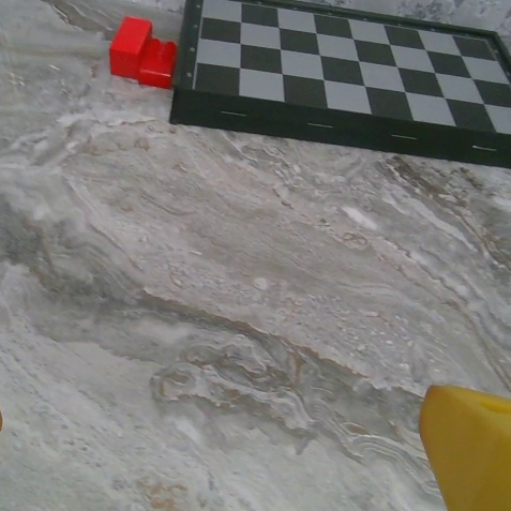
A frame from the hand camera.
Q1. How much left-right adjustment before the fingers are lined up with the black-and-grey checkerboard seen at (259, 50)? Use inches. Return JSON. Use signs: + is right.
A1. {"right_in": 2.0}

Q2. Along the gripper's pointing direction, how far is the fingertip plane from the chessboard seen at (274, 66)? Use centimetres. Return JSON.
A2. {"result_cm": 36.1}

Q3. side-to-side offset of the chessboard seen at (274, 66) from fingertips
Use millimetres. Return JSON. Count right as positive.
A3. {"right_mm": 62}

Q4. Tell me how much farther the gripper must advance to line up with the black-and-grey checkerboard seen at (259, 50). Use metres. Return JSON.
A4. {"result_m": 0.380}

